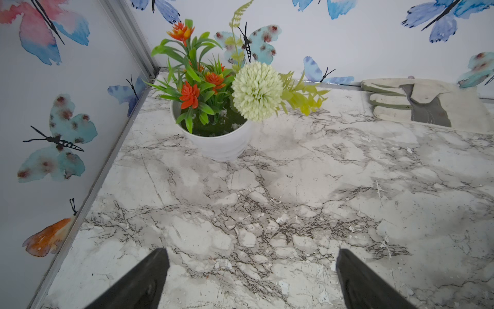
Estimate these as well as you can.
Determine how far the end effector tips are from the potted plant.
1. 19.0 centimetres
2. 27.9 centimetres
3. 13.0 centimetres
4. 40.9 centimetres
1
